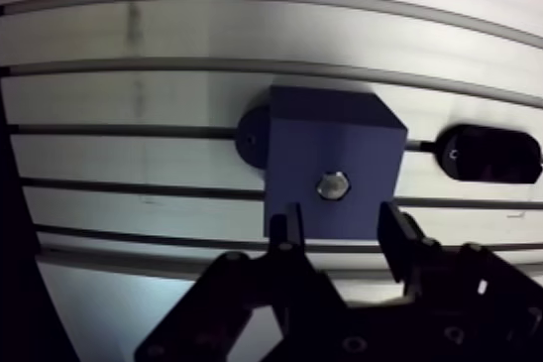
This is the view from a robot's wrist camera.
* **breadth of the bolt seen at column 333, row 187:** 2cm.
